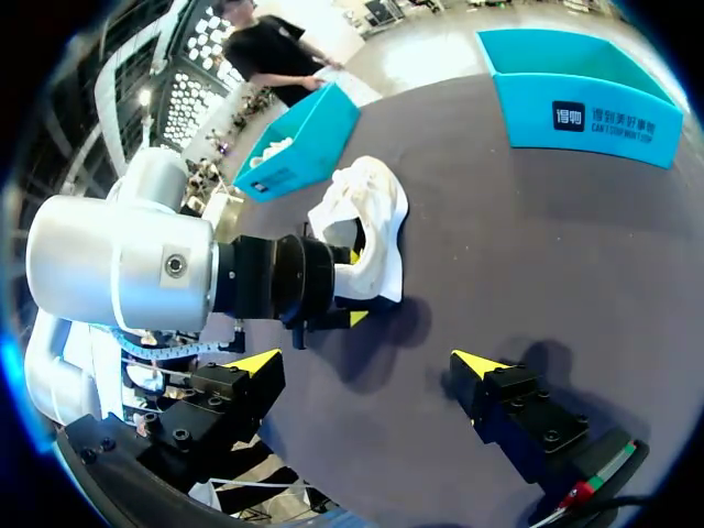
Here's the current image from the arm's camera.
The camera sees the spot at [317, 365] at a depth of 36.5cm.
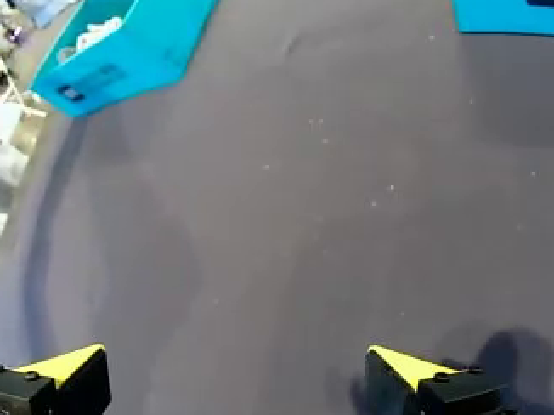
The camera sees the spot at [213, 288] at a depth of 35.5cm.
